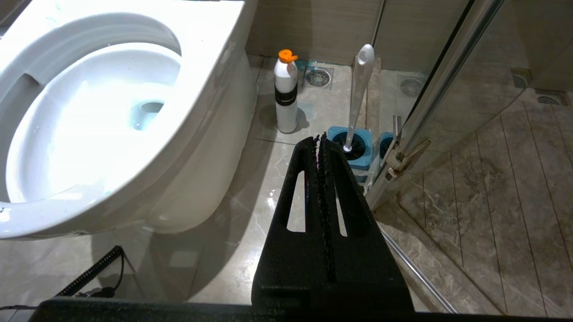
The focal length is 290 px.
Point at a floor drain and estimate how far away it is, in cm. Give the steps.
Position in the image: (317, 76)
Edges: (305, 77), (330, 79)
Size in the image = √((330 − 305)² + (79 − 77)²) = 25 px
Actual size ≈ 8.7 cm
Depth = focal length × actual size / size in the image = 290 × 8.7 / 25 = 100.9 cm
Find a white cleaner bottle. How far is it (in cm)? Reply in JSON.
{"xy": [285, 67], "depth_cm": 68.0}
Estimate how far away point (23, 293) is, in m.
0.673
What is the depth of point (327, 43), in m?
0.964
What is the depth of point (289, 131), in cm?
87.7
